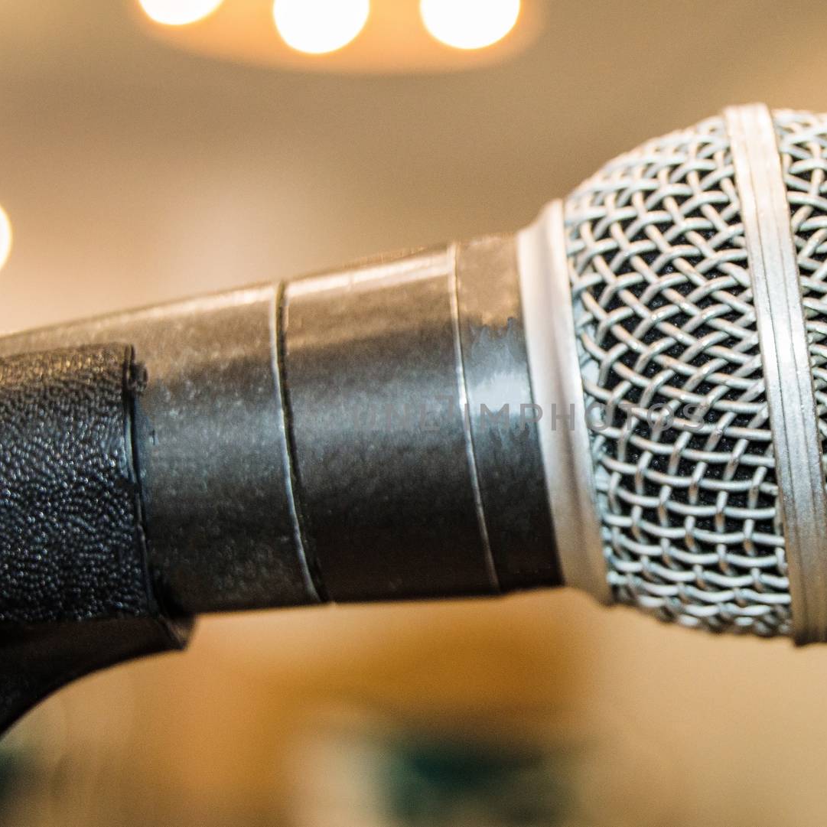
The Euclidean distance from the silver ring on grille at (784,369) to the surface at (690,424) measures 1.0 centimeters.
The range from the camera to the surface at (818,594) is 12.6 centimeters.
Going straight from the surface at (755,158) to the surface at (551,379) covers 2.9 centimeters.
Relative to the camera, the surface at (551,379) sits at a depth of 12.5 centimeters.
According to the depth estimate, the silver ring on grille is 11.8 centimeters from the camera.
